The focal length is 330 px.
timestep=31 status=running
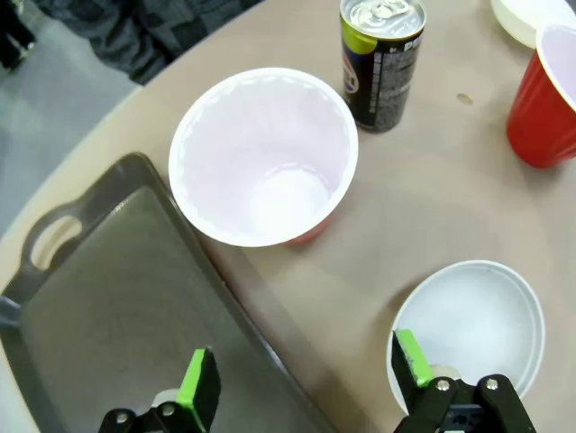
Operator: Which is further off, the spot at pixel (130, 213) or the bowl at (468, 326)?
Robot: spot at pixel (130, 213)
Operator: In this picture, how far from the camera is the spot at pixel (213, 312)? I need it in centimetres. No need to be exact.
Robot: 24
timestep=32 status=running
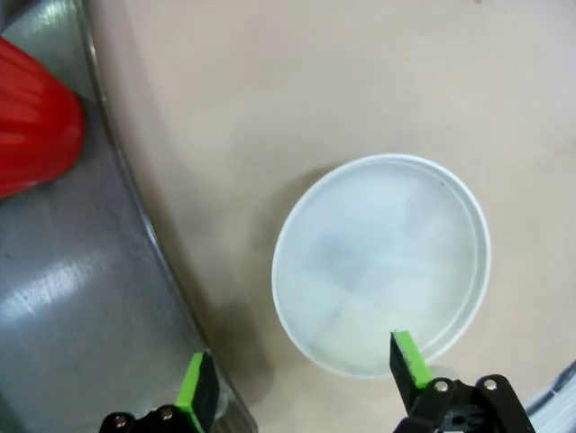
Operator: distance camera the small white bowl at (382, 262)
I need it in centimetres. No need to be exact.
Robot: 19
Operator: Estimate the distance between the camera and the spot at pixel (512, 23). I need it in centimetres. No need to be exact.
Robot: 19
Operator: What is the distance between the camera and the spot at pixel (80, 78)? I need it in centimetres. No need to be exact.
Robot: 16
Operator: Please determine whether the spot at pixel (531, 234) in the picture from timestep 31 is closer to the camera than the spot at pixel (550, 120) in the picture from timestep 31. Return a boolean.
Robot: false
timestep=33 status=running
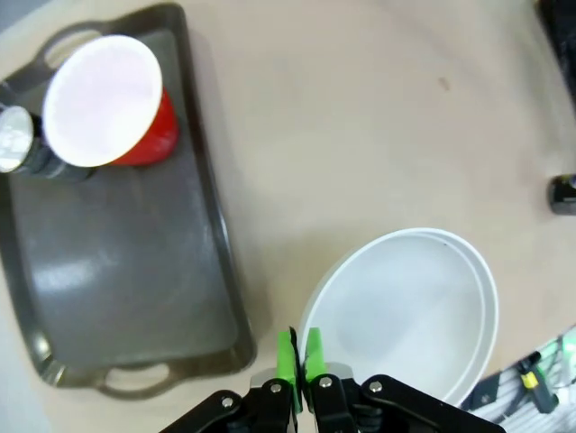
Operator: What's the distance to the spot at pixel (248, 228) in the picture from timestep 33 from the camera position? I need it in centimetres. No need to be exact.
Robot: 30
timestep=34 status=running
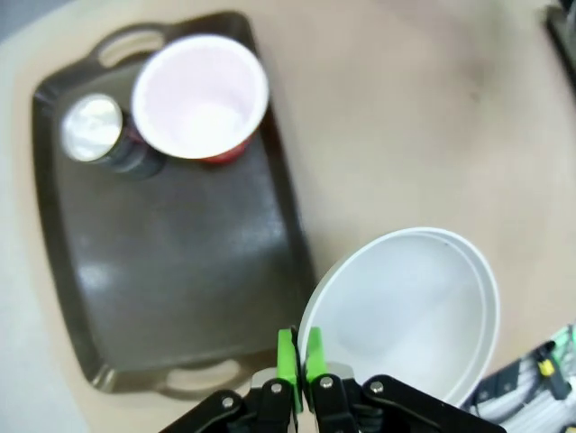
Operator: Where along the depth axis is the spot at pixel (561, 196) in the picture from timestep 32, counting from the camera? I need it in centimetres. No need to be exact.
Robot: 23
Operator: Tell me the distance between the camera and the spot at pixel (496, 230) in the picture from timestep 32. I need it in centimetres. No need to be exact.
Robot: 22
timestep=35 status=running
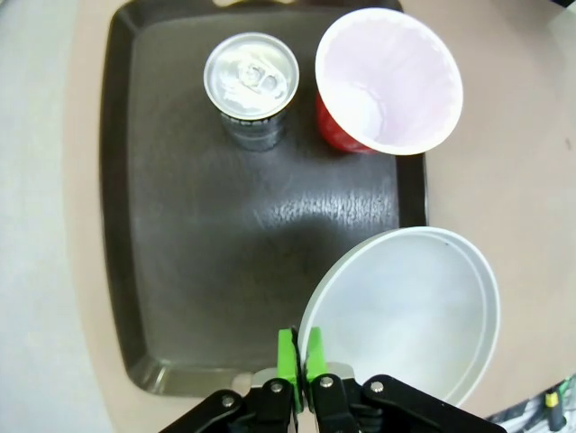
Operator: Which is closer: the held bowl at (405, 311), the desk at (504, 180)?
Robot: held bowl
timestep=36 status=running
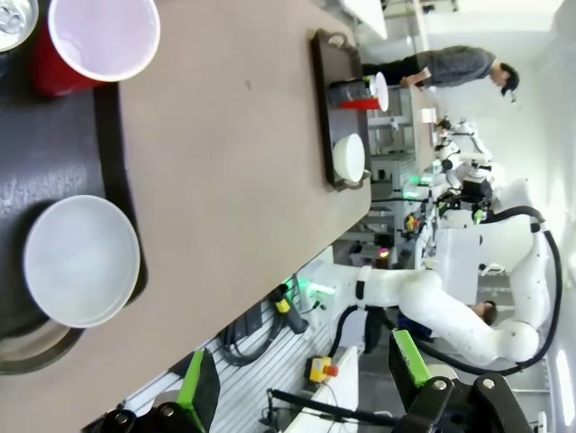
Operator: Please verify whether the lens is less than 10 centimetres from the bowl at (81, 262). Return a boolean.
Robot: false
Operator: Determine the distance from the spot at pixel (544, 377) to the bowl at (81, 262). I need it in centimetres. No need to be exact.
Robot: 338
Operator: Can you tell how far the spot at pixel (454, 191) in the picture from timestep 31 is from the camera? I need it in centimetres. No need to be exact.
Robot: 24
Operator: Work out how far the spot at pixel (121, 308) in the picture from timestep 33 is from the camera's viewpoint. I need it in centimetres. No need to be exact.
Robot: 29
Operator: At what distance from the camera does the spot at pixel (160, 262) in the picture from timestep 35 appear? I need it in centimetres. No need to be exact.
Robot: 28
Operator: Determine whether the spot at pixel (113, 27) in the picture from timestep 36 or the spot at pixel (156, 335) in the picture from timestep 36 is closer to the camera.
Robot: spot at pixel (113, 27) in the picture from timestep 36
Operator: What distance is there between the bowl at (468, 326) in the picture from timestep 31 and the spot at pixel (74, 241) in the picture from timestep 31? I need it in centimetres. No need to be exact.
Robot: 35
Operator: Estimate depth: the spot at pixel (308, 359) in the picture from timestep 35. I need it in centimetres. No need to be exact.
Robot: 11
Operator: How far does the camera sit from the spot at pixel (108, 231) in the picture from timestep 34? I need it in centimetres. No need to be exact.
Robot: 31
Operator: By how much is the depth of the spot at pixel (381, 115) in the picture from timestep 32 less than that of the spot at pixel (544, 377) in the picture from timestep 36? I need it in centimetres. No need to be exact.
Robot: 184
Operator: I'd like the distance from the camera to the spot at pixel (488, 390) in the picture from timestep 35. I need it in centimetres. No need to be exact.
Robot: 33
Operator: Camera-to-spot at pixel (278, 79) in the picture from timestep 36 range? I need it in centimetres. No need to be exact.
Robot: 58
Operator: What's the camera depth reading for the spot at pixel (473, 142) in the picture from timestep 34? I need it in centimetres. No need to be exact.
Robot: 36
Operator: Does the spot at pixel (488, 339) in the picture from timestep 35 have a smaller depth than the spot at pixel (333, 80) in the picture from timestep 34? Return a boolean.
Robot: true
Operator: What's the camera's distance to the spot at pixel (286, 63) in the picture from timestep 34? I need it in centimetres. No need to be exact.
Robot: 34
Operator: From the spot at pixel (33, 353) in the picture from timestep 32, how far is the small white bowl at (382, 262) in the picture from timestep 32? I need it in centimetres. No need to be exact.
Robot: 26
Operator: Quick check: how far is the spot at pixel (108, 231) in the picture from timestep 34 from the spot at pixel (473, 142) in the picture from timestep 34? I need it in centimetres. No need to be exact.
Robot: 44
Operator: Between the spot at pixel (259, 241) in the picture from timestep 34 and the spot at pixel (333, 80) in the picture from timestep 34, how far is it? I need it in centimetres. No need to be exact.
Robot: 20
